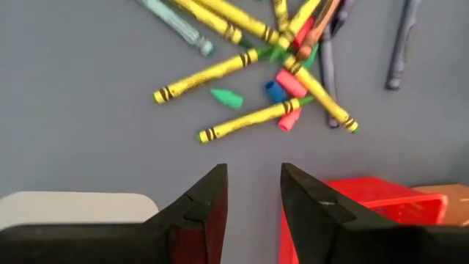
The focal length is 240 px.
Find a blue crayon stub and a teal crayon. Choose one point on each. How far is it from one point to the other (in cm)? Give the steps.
Blue crayon stub: pixel (277, 95), depth ≈ 17.7 cm
Teal crayon: pixel (187, 32), depth ≈ 15.7 cm
Difference in the image plane ≈ 7.3 cm
Depth difference = 17.7 - 15.7 = 2.0 cm
Distance = sqrt(difference in the image plane^2 + depth difference^2) = sqrt(7.3^2 + 2.0^2) = 7.6 cm
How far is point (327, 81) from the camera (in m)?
0.18
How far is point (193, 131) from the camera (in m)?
0.18
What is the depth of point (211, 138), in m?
0.18
